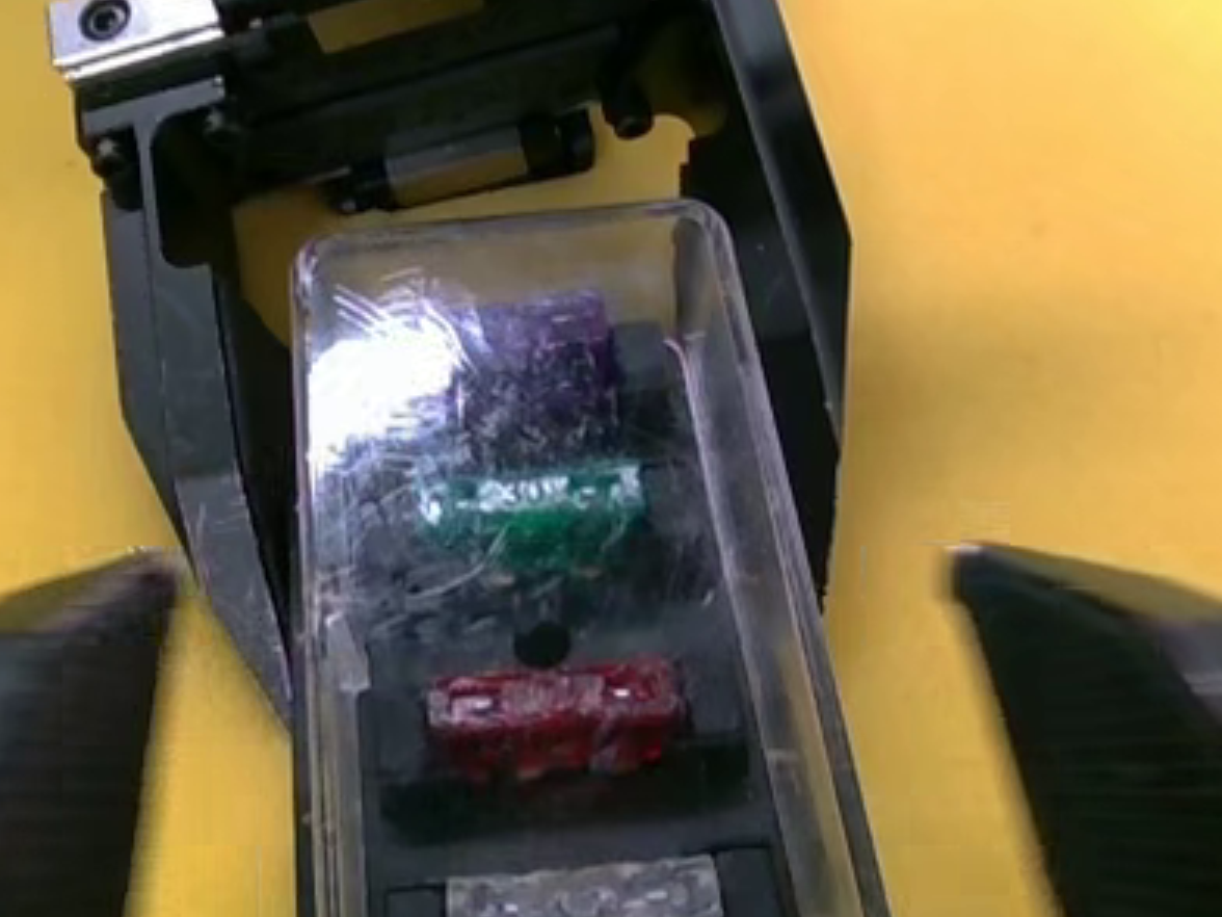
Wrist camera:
From where the picture was taken, the green fuse at column 556, row 519 is about 122 millimeters away.
Lengthwise, the red fuse at column 603, row 715 comes in at around 23 millimeters.
